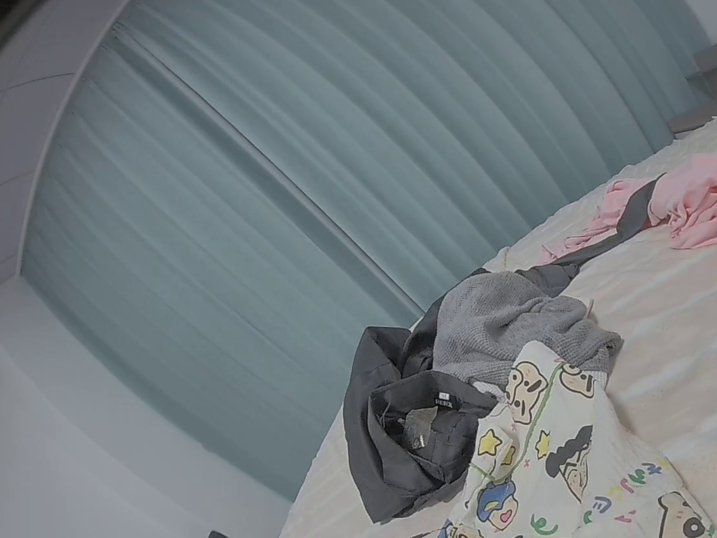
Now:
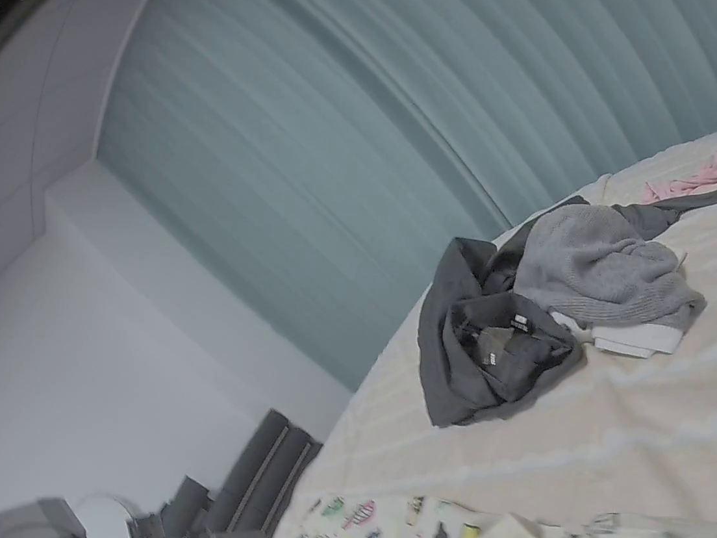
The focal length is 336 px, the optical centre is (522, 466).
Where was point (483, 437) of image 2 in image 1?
[427, 523]
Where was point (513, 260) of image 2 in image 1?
[428, 341]
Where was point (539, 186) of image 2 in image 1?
[443, 268]
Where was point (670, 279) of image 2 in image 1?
[583, 326]
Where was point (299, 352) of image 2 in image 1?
[232, 468]
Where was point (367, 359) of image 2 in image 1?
[303, 466]
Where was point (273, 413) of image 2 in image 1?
[214, 535]
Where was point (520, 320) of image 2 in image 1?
[443, 396]
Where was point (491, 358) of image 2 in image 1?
[420, 441]
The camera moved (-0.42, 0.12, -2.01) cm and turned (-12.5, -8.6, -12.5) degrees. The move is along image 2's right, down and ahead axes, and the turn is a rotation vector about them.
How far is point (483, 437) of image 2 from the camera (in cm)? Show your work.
Same point in image 1: (427, 523)
Lens distortion: small
With the camera's turn undone = (427, 523) rotated by (12.5, 8.6, 12.5) degrees = (478, 433)
Shift in x = 478 - 483 = -5 px, too small to triangulate
Estimated depth: about 34.8 cm
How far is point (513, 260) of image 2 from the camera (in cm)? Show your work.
Same point in image 1: (428, 341)
Lens distortion: too large to triangulate
Estimated depth: about 41.4 cm
